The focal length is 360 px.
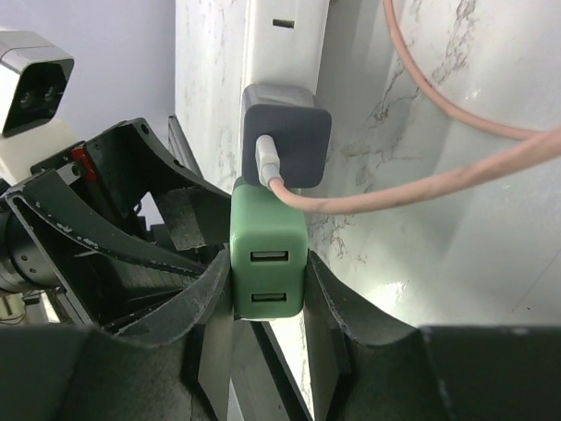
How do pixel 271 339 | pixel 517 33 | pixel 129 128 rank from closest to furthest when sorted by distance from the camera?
pixel 517 33
pixel 129 128
pixel 271 339

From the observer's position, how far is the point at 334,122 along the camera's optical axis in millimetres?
183

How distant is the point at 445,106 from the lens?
12.1cm

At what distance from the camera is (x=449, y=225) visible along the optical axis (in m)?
0.12

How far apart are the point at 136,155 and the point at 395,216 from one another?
17.8 cm

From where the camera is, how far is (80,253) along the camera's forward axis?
0.531ft

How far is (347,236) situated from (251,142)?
0.280 ft

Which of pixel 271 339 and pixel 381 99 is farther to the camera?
pixel 271 339

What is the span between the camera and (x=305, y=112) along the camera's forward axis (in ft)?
0.37

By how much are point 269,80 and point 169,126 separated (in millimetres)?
584

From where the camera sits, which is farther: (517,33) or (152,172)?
(152,172)

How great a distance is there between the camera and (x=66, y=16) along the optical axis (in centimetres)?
52.7

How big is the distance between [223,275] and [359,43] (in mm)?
116

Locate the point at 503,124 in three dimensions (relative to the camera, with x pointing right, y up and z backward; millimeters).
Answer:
(64, 25, -104)

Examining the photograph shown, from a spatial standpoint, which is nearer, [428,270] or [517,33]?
[517,33]

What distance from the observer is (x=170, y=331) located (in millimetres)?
70

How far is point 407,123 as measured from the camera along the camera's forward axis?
0.452 ft

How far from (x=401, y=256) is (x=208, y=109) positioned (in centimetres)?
32.2

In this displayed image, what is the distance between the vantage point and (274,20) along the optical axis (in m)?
0.13

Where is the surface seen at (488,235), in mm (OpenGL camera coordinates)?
(64, -8, -112)

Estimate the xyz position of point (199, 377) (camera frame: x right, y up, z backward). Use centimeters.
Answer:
(-1.4, -2.9, -6.2)

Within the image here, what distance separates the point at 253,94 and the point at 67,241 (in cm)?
11.0

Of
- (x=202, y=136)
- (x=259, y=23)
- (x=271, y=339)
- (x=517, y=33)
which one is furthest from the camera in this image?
(x=202, y=136)
